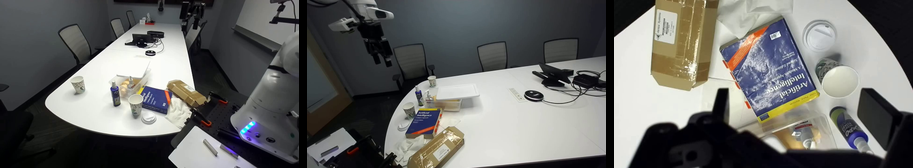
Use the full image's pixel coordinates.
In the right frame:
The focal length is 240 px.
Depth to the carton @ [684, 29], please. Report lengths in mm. 579 millimetres
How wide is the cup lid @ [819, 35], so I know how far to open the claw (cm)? 8.6 centimetres
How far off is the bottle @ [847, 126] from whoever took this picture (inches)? 24.4 inches
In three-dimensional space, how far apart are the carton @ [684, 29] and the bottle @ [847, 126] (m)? 0.479 metres
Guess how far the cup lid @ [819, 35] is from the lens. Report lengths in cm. 63.3 centimetres
